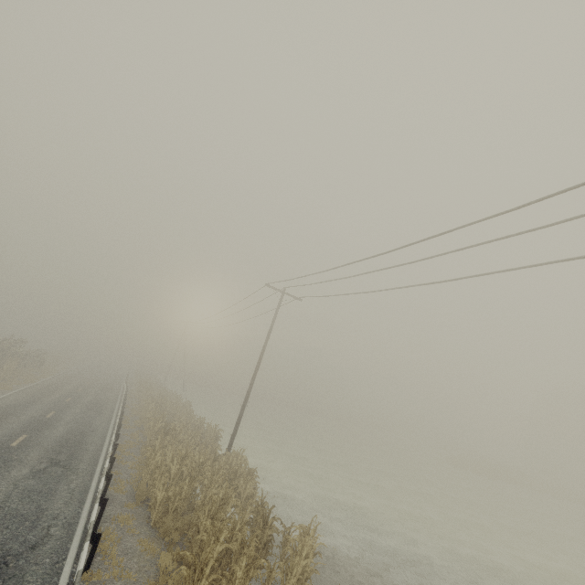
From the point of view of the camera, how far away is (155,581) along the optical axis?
7836 mm

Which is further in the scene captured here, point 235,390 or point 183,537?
point 235,390

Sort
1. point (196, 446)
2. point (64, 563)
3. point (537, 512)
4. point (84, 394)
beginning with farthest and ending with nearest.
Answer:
point (537, 512), point (84, 394), point (196, 446), point (64, 563)

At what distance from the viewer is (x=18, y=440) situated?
13750 millimetres

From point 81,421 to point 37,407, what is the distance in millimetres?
3566

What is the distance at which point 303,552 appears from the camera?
879 cm

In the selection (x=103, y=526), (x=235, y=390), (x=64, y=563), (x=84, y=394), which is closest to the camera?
(x=64, y=563)

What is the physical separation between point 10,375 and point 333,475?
3084 cm

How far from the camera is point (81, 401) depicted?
24391 mm

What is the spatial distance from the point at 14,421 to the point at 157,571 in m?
13.8

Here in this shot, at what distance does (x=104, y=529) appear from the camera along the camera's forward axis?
9406 millimetres

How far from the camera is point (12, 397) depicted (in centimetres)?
2089

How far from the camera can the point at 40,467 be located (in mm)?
11766

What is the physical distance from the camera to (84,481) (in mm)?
11750

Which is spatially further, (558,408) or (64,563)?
(558,408)

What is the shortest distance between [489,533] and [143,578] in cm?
2382

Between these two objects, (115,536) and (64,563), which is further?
(115,536)

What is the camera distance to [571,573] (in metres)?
17.1
